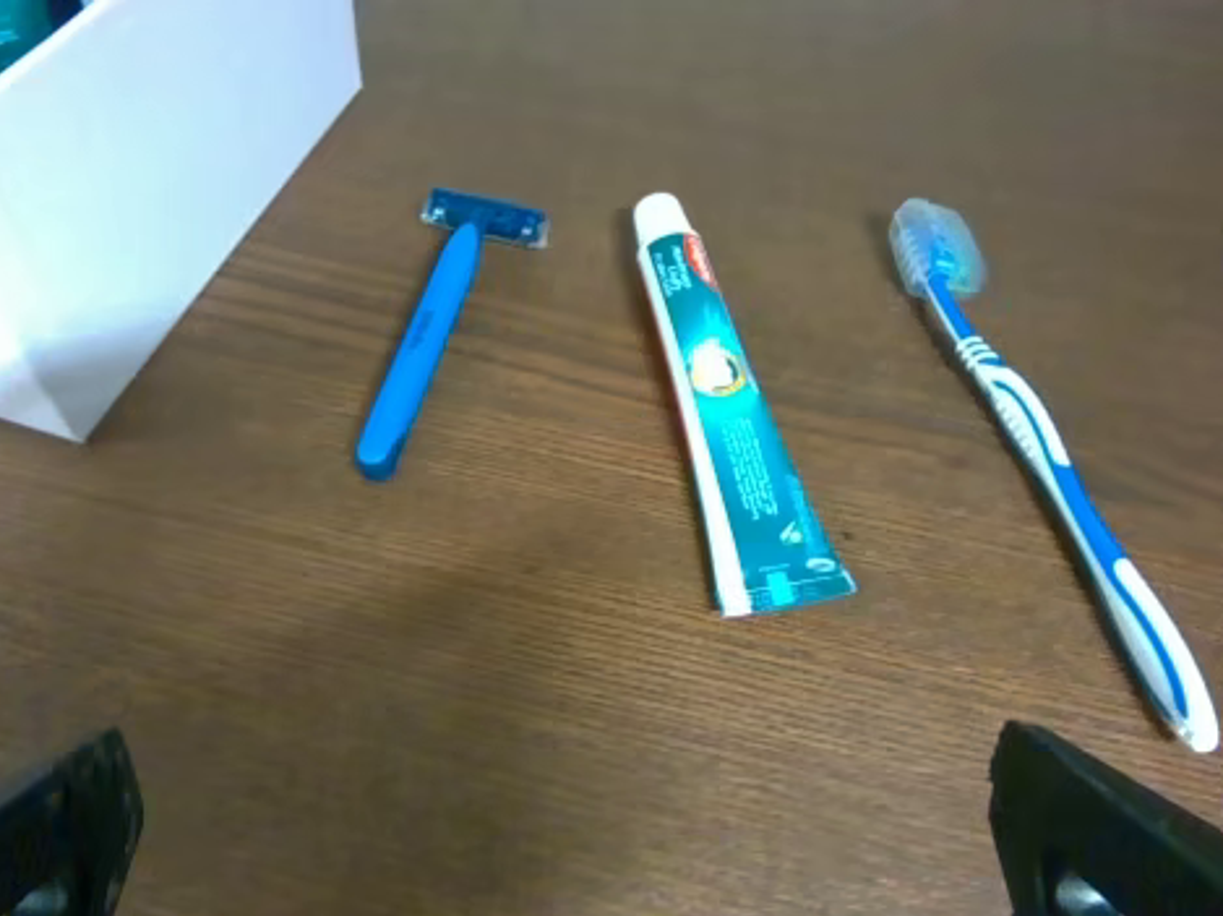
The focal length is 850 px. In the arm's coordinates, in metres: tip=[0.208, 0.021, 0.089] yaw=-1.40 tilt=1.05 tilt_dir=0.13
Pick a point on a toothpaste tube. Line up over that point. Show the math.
Toothpaste tube: pixel (780, 572)
Where the gripper would land: (510, 911)
Offset right in the picture ≈ 0.067 m
Offset up in the picture ≈ 0.077 m
Picture right, in the arm's axes = (cos(yaw), sin(yaw)) = (cos(-1.40), sin(-1.40)) = (0.170, -0.985)
Picture up, in the arm's axes = (-sin(yaw), cos(yaw)) = (0.985, 0.170)
Move = offset right × picture right + offset up × picture up = 0.067 × (0.170, -0.985) + 0.077 × (0.985, 0.170) = (0.087, -0.053) m
Target = tip + move = (0.208, 0.021) + (0.087, -0.053) = (0.295, -0.032) m
Length of the move = √(0.087² + (-0.053)²) = 0.102 m
Already lined up (within 0.02 m)? 0.102 ≥ 0.02, so no
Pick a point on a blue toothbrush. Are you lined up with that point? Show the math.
Blue toothbrush: pixel (937, 259)
Where the gripper would land: (510, 911)
Offset right in the picture ≈ 0.138 m
Offset up in the picture ≈ 0.194 m
Picture right, in the arm's axes = (cos(yaw), sin(yaw)) = (cos(-1.40), sin(-1.40)) = (0.170, -0.985)
Picture up, in the arm's axes = (-sin(yaw), cos(yaw)) = (0.985, 0.170)
Move = offset right × picture right + offset up × picture up = 0.138 × (0.170, -0.985) + 0.194 × (0.985, 0.170) = (0.215, -0.103) m
Target = tip + move = (0.208, 0.021) + (0.215, -0.103) = (0.423, -0.082) m
Length of the move = √(0.215² + (-0.103)²) = 0.238 m
Lined up (within 0.02 m)? 0.238 ≥ 0.02, so no
